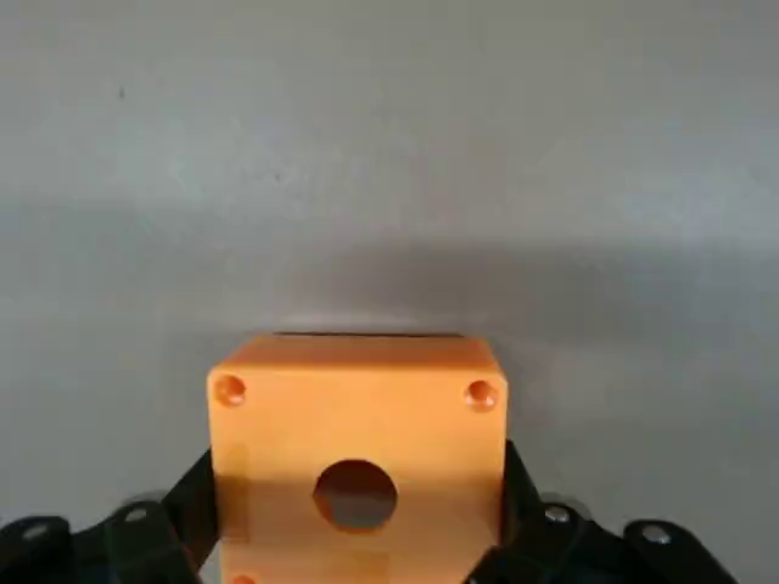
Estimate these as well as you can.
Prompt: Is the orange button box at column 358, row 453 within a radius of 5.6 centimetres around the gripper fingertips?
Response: Yes

